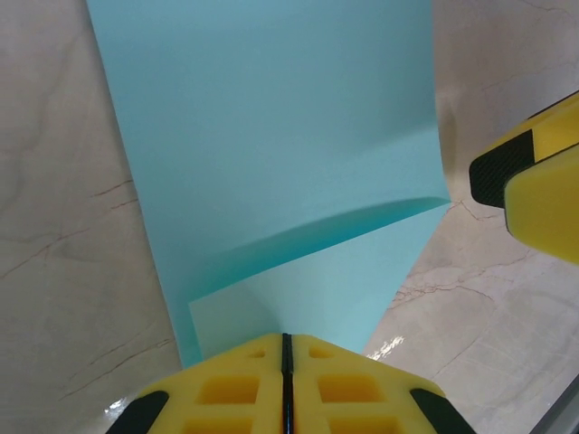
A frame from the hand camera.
Q1. what is distance of pixel column 310, row 110 to the camera
Answer in a sentence.
A1. In camera coordinates, pixel column 310, row 110 has a depth of 4.2 inches.

Q2. Depth to pixel column 91, row 239, please. Answer in a sentence.
A2. Pixel column 91, row 239 has a depth from the camera of 3.3 inches.

Q3. How far are pixel column 91, row 239 and pixel column 80, row 62 from each other? Answer in a sentence.
A3. Pixel column 91, row 239 and pixel column 80, row 62 are 1.5 inches apart.

Q4. I want the one farther from the camera, pixel column 261, row 120 or pixel column 80, row 62. Answer in a sentence.
A4. Between pixel column 261, row 120 and pixel column 80, row 62, the object deeper in the scene is pixel column 261, row 120.

Q5. Tell me the distance from the camera to pixel column 477, row 239. Answer in a sentence.
A5. In camera coordinates, pixel column 477, row 239 has a depth of 6.2 inches.

